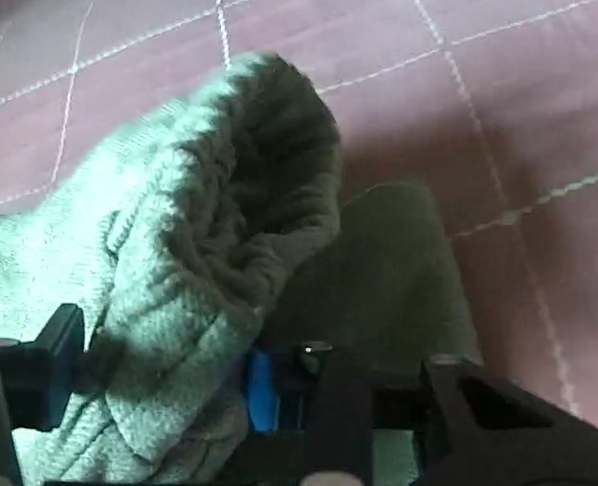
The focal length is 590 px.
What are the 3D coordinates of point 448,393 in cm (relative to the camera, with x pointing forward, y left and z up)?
(8.6, -2.3, -2.3)

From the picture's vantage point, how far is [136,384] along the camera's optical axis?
127mm

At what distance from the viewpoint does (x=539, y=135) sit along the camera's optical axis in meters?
0.277

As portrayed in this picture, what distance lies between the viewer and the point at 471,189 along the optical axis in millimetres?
272

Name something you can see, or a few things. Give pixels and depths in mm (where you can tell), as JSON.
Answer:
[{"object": "ribbed cuff", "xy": [279, 149]}, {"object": "pants", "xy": [176, 245]}, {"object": "pink quilted bed cover", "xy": [533, 22], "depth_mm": 330}]

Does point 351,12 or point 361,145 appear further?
point 351,12

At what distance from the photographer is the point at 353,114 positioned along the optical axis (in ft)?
1.097

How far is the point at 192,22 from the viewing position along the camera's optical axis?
1.577ft

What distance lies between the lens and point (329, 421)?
0.255 feet

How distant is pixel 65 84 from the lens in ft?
1.618

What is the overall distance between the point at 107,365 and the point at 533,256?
0.601 feet

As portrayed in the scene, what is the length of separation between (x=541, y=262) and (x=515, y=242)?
16mm

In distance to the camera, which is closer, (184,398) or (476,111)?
(184,398)

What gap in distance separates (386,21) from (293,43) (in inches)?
2.70

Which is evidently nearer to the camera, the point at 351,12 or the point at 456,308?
the point at 456,308

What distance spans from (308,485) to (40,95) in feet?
1.715

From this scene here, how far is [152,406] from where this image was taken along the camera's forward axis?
12.6 centimetres

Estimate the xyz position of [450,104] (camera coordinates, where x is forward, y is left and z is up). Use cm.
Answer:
(31.2, -8.5, 7.3)
